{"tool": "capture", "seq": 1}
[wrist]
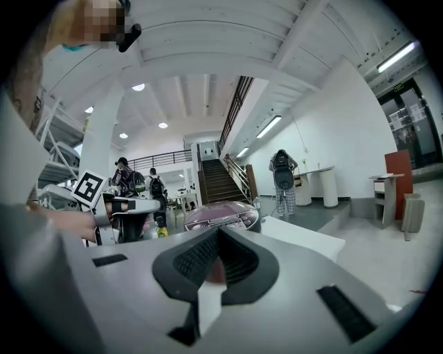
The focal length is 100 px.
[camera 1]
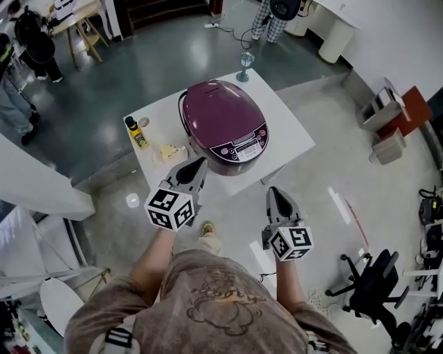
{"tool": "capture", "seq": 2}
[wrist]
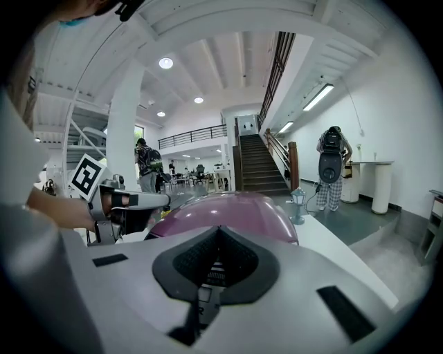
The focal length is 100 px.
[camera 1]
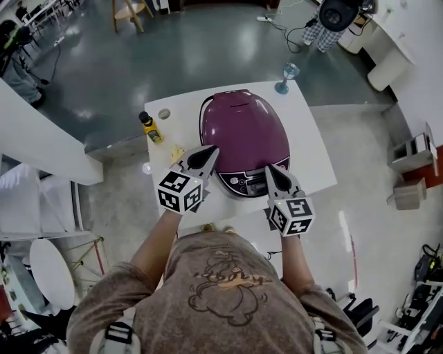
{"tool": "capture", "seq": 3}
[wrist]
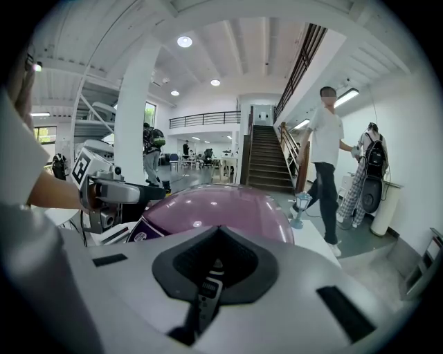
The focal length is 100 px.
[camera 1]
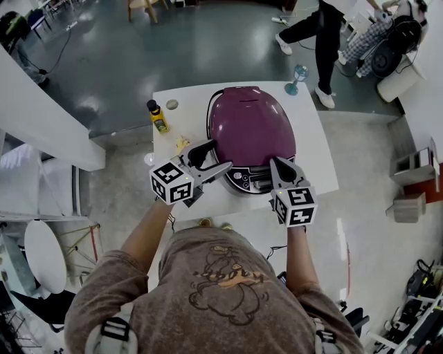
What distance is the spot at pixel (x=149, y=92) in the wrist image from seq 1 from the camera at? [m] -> 3.94 m.
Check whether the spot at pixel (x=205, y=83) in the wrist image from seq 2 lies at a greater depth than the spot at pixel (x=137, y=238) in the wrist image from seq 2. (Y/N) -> Y.
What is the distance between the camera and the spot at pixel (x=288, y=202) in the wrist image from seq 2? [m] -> 1.87 m.
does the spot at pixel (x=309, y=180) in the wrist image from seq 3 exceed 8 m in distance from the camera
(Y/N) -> N.
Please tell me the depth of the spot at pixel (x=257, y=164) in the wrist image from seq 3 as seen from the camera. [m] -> 3.17 m.
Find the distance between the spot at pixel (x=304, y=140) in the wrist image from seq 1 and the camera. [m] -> 2.18 m.
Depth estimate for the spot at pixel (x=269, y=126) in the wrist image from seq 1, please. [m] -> 2.59 m.
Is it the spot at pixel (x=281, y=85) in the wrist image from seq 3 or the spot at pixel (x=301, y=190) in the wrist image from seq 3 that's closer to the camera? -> The spot at pixel (x=301, y=190) in the wrist image from seq 3.
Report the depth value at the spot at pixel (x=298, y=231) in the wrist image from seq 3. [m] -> 0.41 m.
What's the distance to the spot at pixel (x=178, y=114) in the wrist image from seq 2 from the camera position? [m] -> 6.90 m.
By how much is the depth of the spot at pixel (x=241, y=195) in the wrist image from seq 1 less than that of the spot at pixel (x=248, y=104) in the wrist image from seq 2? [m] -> 2.53 m.
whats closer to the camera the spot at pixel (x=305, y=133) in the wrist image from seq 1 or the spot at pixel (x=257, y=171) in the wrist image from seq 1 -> The spot at pixel (x=305, y=133) in the wrist image from seq 1.
